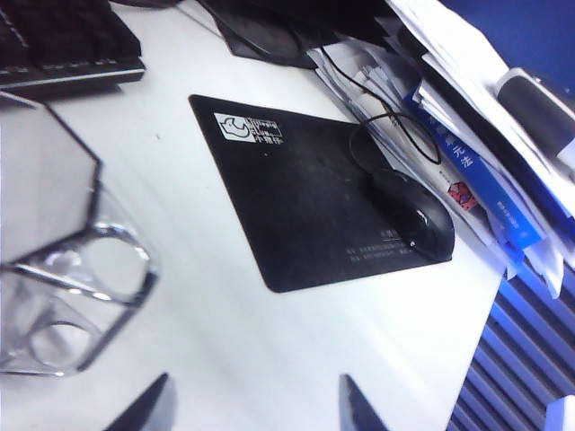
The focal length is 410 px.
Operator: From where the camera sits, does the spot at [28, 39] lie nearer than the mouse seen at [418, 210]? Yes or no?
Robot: yes
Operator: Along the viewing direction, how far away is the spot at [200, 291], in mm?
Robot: Estimated at 256 mm.
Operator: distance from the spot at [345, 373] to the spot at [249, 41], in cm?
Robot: It's about 38.2 cm.
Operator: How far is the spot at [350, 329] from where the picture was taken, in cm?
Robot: Maybe 30.4 cm.
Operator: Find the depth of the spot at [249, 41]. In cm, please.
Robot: I'd estimate 48.0 cm.
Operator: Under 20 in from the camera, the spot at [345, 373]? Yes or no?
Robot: yes
